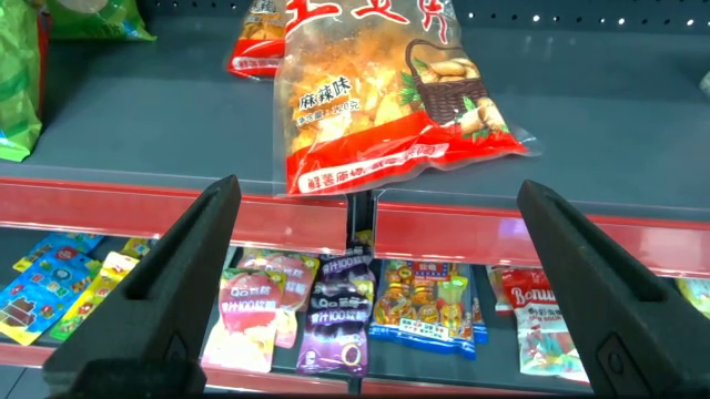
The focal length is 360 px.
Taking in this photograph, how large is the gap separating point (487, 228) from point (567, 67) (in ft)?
0.787

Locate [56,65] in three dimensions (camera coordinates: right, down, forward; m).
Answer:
(-0.312, -0.147, 0.375)

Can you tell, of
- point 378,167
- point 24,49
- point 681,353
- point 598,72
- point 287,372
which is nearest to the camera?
point 681,353

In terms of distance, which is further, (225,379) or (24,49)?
(225,379)

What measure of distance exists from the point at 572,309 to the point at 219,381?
56.5 centimetres

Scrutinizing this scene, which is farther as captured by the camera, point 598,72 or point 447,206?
point 598,72

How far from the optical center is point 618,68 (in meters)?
0.364

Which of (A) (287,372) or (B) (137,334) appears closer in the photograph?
(B) (137,334)

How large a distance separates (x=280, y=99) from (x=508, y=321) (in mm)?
497

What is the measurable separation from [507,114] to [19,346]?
0.701 m

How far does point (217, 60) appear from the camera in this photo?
382 mm

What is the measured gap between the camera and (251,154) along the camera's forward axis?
0.922 feet

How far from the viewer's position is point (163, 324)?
72mm

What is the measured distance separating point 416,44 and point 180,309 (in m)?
0.230

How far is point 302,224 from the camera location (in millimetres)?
250

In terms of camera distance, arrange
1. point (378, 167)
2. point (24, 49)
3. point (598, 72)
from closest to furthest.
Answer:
point (378, 167)
point (24, 49)
point (598, 72)

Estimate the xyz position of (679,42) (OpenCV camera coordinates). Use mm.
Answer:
(371, -185, 403)

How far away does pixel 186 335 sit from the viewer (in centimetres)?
8.3

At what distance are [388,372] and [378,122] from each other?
0.404 m

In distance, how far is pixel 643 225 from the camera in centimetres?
23.3

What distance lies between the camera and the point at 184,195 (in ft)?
0.863

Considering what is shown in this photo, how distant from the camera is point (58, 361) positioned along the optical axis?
6.2 centimetres

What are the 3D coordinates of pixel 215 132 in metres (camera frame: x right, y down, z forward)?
(-0.115, -0.061, 0.302)
